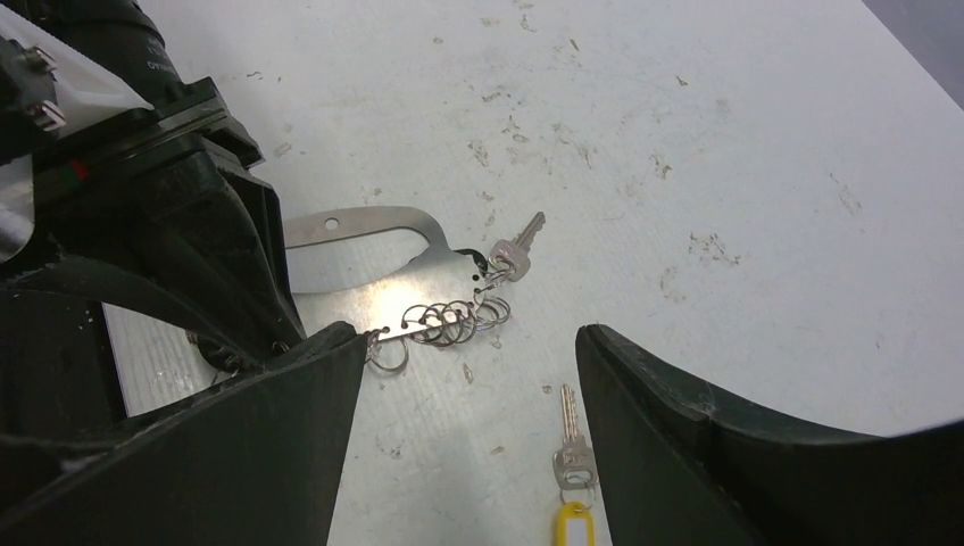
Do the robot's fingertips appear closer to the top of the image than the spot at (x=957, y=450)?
yes
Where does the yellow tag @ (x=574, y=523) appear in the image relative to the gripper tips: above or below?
below
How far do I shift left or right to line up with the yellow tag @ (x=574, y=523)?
5.1 cm to the right
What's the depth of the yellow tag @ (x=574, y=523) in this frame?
24.4 cm
